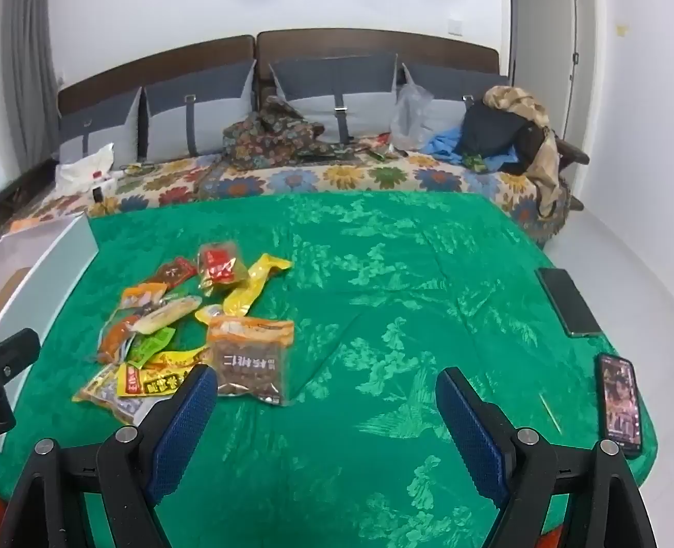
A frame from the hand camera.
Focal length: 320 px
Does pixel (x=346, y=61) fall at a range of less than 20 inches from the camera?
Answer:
no
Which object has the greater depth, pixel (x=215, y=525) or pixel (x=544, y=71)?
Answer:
pixel (x=544, y=71)
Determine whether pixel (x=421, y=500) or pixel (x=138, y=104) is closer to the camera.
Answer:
pixel (x=421, y=500)
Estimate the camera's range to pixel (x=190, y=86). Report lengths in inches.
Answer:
45.2 inches
